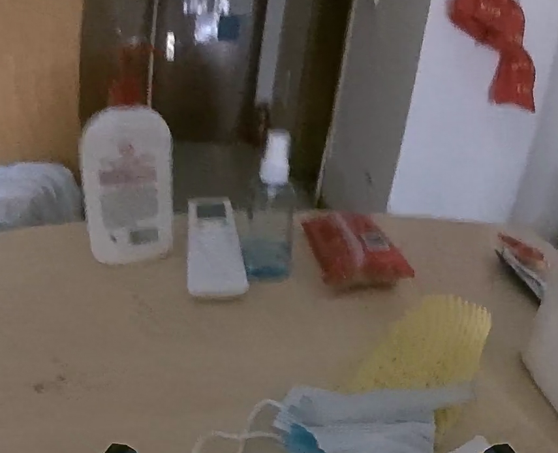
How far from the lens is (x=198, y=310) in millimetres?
308

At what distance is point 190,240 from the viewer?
0.38 metres

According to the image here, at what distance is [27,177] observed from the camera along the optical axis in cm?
125.6

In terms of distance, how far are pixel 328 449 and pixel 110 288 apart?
0.24m

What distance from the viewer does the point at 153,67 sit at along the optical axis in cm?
355.1

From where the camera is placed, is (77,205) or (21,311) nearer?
(21,311)

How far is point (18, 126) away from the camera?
1.32m

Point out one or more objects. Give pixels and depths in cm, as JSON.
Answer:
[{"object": "beige wooden table", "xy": [44, 347], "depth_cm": 25.4}]

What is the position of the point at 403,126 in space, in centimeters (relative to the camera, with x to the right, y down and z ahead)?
(49.7, -43.1, 157.8)

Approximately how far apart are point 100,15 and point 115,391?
69.65 inches

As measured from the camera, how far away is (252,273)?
35.3 cm

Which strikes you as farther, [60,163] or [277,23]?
[277,23]

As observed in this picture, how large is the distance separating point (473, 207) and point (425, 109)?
1.880 ft

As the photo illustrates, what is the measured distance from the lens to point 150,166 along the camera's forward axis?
0.33 meters

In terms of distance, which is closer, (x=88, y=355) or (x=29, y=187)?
(x=88, y=355)

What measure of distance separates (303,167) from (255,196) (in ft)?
8.63

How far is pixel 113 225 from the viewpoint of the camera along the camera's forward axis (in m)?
0.34

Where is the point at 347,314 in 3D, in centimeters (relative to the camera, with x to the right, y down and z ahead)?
(5.6, 7.1, 32.0)
